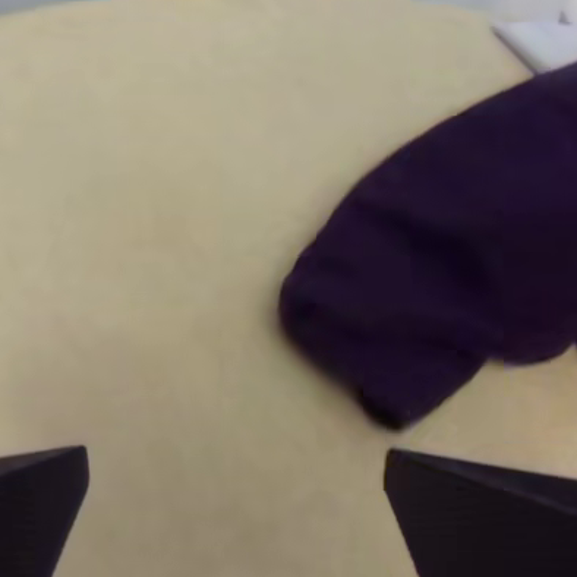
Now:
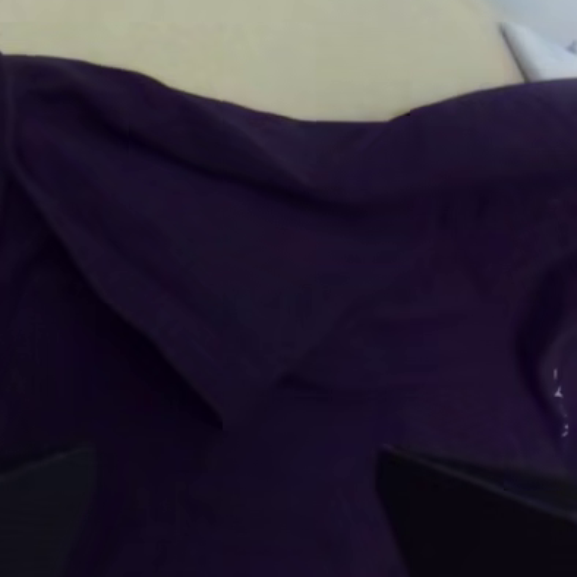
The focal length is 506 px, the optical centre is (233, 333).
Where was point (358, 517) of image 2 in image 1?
hidden
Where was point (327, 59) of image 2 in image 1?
[367, 164]
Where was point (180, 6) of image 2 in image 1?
[241, 174]
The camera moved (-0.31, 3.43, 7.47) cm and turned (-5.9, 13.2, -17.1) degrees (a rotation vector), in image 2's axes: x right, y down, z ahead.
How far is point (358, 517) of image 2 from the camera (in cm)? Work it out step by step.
Match in image 1: hidden, so can't triangulate
Estimated depth ≈ 21.6 cm
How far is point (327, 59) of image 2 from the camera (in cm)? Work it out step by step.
Match in image 1: (367, 164)
Lens distortion: too large to triangulate
Estimated depth ≈ 28.3 cm
